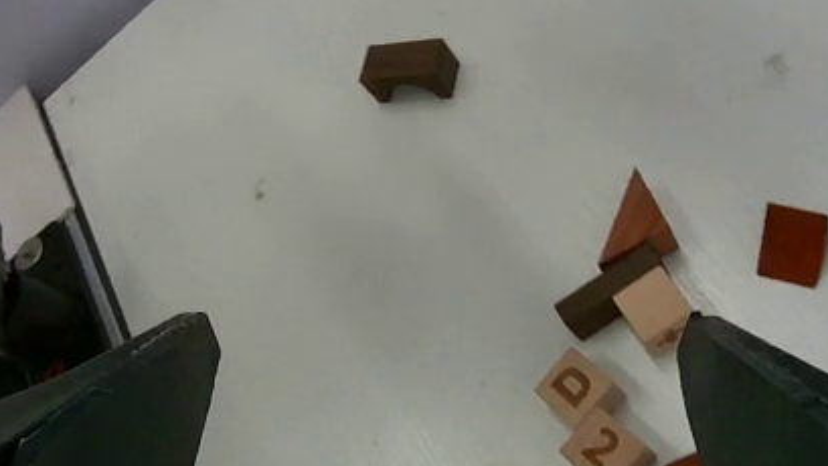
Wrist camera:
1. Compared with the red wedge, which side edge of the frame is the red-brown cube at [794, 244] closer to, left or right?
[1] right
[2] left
[1]
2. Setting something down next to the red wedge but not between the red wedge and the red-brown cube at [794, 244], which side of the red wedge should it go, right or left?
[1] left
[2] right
[1]
